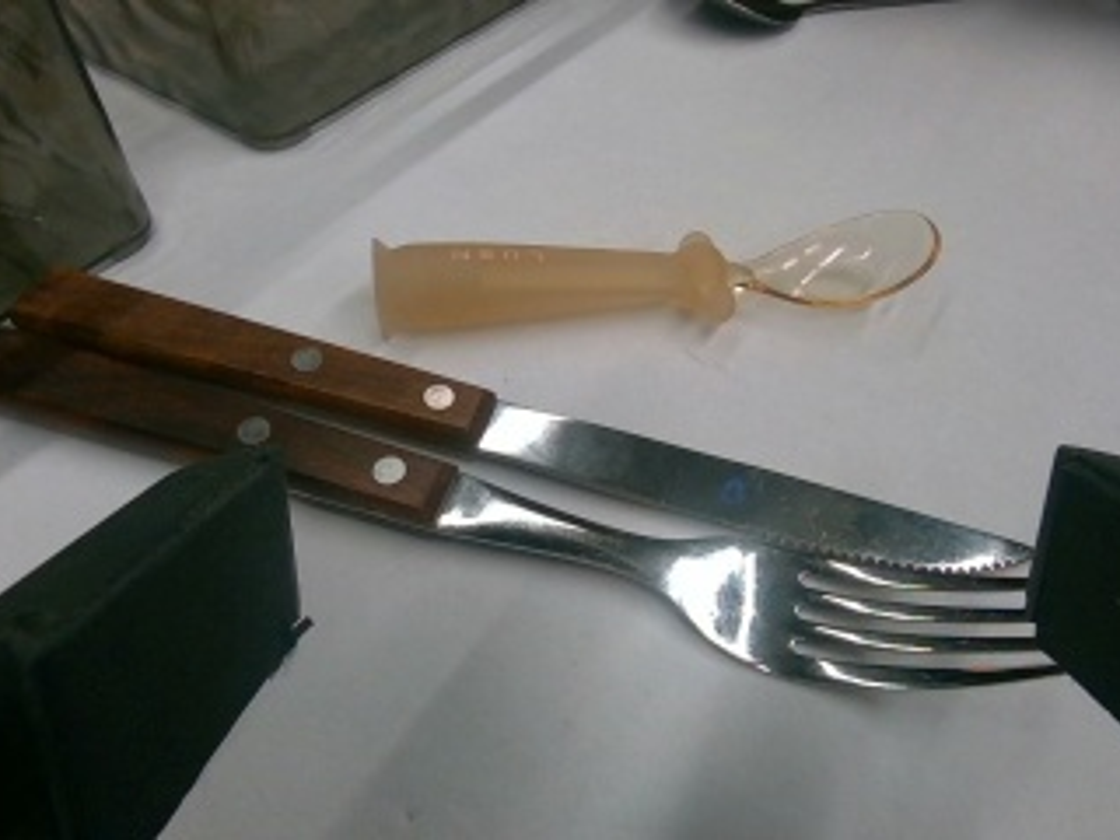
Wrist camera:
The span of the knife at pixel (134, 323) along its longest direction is 19.3 cm.
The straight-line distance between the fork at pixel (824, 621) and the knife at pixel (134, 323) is 14.1 cm.
